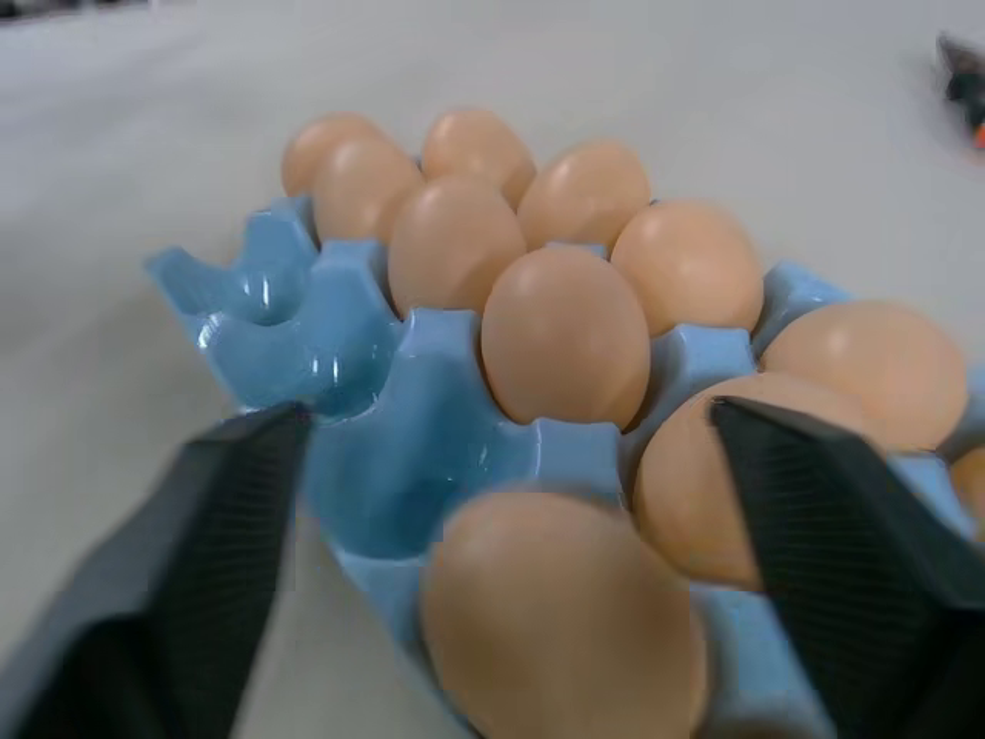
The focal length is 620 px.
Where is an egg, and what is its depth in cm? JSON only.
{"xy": [562, 631], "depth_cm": 9.4}
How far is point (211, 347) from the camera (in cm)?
17.7
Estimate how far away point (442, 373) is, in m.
0.150
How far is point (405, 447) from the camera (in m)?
0.149
